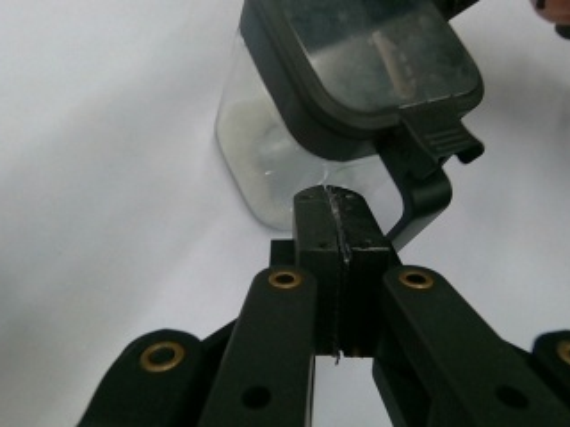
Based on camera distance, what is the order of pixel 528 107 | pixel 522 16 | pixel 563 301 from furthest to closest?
1. pixel 522 16
2. pixel 528 107
3. pixel 563 301

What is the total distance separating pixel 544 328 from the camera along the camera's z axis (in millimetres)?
213

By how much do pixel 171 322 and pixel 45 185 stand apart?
0.079 m

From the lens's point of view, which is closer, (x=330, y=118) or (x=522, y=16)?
(x=330, y=118)

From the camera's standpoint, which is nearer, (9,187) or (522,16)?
(9,187)

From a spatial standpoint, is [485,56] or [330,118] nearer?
[330,118]

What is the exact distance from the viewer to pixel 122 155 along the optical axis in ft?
0.587

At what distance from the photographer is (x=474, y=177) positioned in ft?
0.800

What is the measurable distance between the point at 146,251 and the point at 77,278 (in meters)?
0.028

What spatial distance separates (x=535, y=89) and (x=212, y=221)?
0.280 m

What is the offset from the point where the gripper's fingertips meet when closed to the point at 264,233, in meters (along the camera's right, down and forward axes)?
(-0.020, 0.008, 0.073)

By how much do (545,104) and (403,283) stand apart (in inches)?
11.98

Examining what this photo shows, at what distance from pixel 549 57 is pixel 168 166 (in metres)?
0.332

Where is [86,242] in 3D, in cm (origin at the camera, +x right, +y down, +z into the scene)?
(-8.2, 1.2, 15.9)

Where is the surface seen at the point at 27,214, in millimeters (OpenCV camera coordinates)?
(-104, 0, 156)

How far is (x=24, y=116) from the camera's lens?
0.566 feet

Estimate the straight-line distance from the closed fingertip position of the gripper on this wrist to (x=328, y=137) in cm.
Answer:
2.6

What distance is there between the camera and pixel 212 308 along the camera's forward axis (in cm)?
16.3

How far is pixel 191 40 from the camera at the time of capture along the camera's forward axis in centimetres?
22.0

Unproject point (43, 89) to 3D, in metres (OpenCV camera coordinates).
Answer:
(-0.113, -0.058, 0.181)

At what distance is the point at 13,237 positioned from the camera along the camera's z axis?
5.96 inches

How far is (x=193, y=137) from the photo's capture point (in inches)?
7.64

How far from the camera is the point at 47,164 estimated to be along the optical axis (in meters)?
0.167

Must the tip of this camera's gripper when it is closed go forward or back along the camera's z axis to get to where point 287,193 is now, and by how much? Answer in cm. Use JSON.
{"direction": "forward", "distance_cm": 8.5}

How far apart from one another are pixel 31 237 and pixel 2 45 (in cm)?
10.1

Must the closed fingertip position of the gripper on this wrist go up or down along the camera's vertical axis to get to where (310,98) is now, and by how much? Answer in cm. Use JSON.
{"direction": "up", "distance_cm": 3.6}

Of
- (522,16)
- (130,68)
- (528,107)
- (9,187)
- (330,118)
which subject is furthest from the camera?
(522,16)
